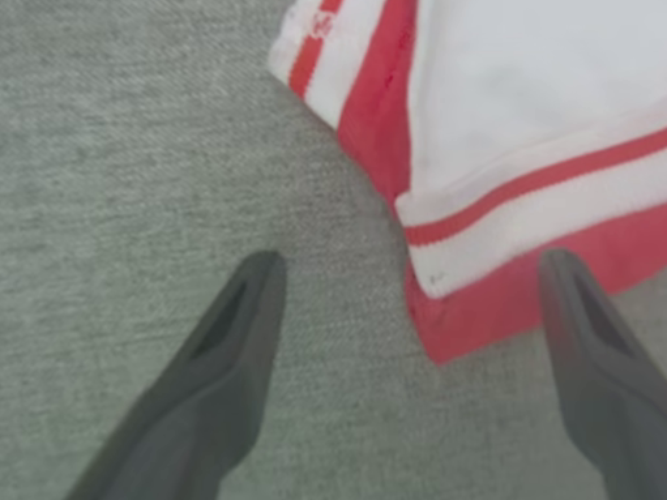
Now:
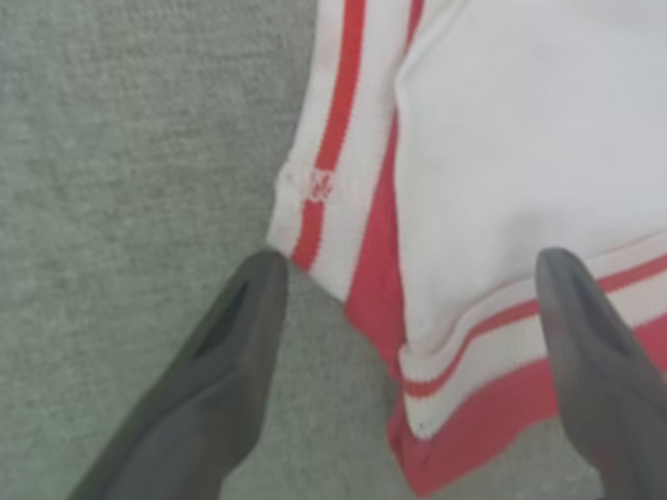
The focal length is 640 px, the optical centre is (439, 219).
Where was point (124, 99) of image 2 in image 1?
[299, 401]
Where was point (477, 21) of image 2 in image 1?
hidden
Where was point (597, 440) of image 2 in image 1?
on the gripper
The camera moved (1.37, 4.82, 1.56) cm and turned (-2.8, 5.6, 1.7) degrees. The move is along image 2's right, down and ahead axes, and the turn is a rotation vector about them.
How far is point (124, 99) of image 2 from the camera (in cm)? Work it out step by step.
Match in image 1: (299, 401)
Lens distortion: small
Without the rotation = (299, 401) rotated by (2.8, -5.6, -1.7) degrees = (239, 377)
Disparity in y = 377 - 99 = 278 px
Pixels from centre = 377 - 219 = 158 px
Depth = (focal length × move down - pixels from centre × move ahead) / disparity = (640 × 4.82 - 158 × 1.56) / 278 = (3084.8 - 246.48) / 278 = 2838.32 / 278 = 10.2 cm
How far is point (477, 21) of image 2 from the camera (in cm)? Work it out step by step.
Match in image 1: hidden, so can't triangulate
Depth by eye ≈ 11.2 cm
